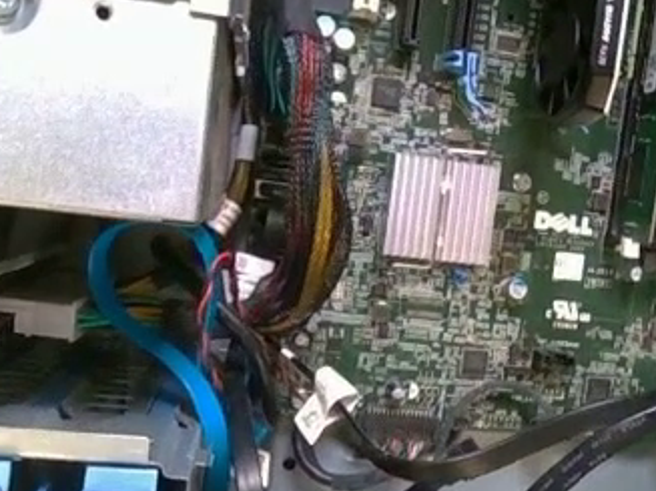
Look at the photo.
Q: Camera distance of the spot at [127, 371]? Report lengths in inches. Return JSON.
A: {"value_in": 9.8}
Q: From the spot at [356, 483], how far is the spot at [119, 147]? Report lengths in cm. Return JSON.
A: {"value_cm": 20.1}
